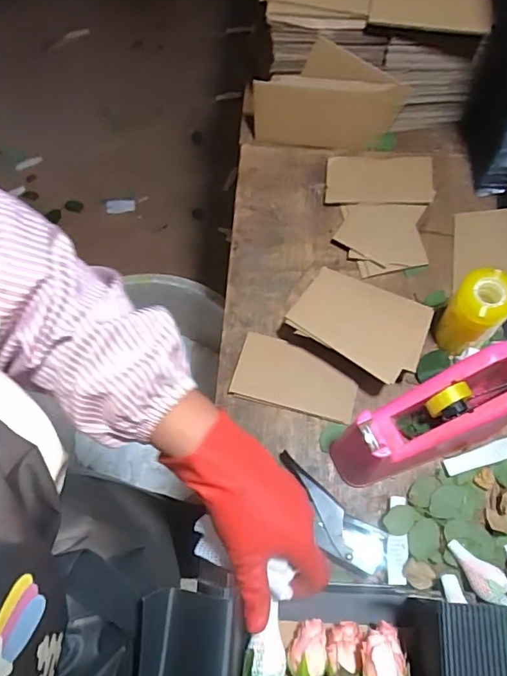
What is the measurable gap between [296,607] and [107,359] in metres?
0.260

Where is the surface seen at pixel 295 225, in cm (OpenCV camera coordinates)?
(5.7, -14.4, 67.8)

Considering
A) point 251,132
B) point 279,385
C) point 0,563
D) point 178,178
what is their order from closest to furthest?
1. point 0,563
2. point 279,385
3. point 251,132
4. point 178,178

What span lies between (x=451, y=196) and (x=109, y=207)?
1289 mm

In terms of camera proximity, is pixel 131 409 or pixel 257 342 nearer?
pixel 131 409

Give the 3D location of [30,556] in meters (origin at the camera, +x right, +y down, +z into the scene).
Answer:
(-0.098, 0.097, 0.216)

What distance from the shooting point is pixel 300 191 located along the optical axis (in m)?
0.702

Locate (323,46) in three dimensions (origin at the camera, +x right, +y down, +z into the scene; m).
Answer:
(0.087, -0.349, 0.651)

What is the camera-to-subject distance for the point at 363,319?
0.567m

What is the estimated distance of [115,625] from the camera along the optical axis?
1.060ft

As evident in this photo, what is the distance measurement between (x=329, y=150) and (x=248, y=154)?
11.1cm

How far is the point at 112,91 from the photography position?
207.0 centimetres

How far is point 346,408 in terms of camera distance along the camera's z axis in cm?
56.6

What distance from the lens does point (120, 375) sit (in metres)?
0.351

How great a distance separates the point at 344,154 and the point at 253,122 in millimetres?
137

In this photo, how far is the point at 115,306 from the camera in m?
0.366

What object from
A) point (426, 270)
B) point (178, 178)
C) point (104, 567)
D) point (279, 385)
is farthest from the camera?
point (178, 178)

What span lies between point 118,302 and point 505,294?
1.244 feet

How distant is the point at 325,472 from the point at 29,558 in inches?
14.74

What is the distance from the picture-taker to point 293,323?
1.838ft

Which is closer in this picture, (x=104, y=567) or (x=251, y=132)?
(x=104, y=567)

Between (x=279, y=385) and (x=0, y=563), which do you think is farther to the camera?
(x=279, y=385)

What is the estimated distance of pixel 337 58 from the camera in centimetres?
65.7
